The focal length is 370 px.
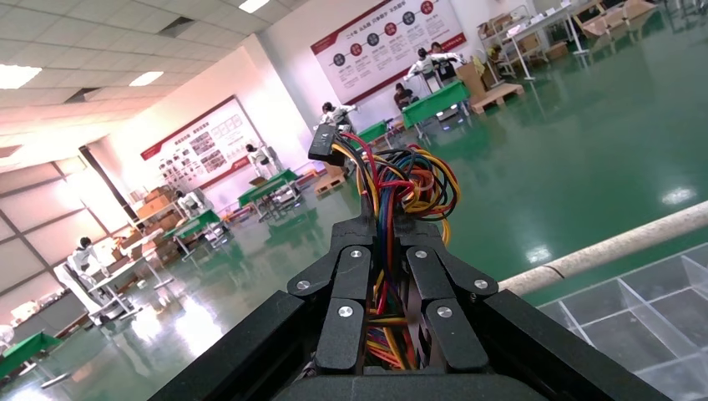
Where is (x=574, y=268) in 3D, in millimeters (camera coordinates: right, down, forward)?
(279, 82, 462)

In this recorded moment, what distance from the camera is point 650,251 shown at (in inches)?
17.53

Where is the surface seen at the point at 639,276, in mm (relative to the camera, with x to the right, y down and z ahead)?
(336, 85, 428)

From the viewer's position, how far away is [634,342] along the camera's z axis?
1.281ft

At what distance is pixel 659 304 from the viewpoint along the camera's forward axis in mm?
420

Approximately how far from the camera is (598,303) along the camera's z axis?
17.25 inches

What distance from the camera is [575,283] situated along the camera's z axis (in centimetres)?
47.6

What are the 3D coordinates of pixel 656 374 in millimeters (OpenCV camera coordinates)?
(276, 156, 332)

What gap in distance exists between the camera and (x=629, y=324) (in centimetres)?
41.2

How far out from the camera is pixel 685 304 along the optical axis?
0.404 metres

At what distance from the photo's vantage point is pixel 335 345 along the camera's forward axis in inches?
3.16

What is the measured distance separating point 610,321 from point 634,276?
0.060m

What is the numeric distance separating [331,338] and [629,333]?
1.508 ft

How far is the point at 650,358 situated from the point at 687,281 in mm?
120

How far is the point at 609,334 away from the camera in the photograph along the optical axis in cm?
41.1
